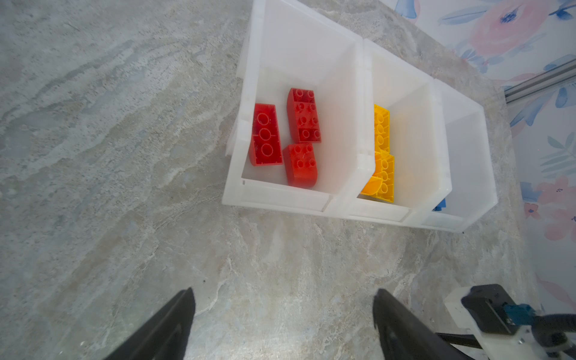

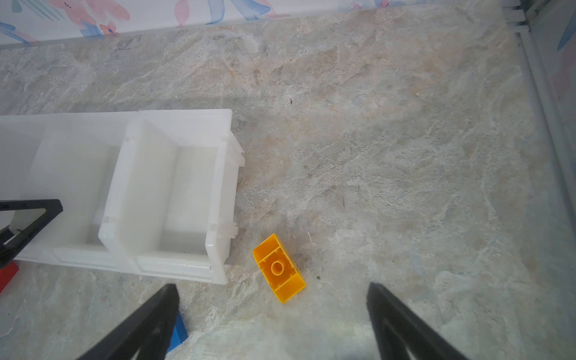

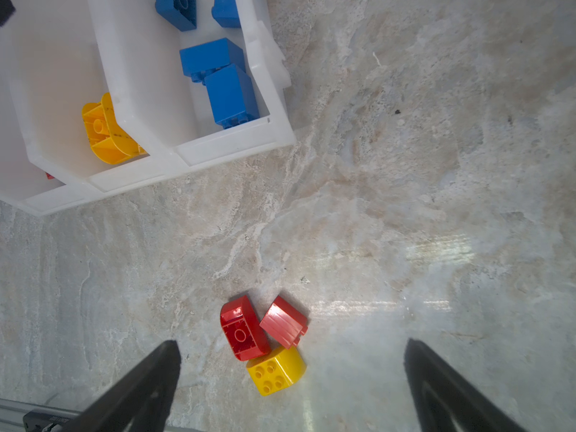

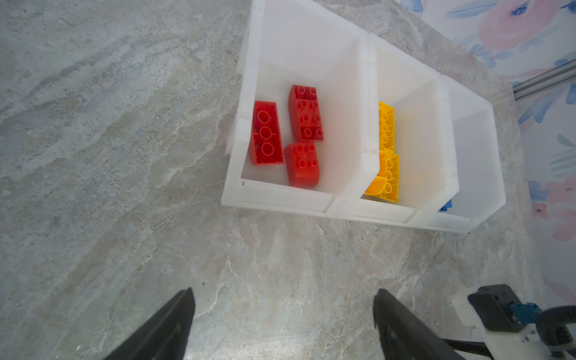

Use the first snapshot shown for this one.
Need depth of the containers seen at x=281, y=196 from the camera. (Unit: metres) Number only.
0.193
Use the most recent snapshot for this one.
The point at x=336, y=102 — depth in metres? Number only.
0.225
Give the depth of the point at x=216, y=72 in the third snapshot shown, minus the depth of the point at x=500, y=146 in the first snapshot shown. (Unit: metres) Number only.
-0.281
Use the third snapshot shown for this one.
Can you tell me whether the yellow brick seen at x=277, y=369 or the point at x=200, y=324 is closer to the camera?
yellow brick seen at x=277, y=369
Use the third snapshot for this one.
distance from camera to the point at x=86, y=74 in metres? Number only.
0.296
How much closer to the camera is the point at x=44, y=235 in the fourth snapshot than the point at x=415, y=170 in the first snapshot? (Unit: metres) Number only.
0.105
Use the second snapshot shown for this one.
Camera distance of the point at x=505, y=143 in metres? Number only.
0.249
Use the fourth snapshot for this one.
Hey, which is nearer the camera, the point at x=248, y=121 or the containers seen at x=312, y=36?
point at x=248, y=121
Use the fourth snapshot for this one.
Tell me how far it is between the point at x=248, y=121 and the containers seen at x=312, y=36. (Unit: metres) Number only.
0.132
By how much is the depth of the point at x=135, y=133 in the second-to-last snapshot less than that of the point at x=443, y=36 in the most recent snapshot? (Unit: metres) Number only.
0.263
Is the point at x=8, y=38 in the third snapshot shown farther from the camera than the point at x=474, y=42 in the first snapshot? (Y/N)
N
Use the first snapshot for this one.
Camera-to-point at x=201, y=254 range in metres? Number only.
0.194
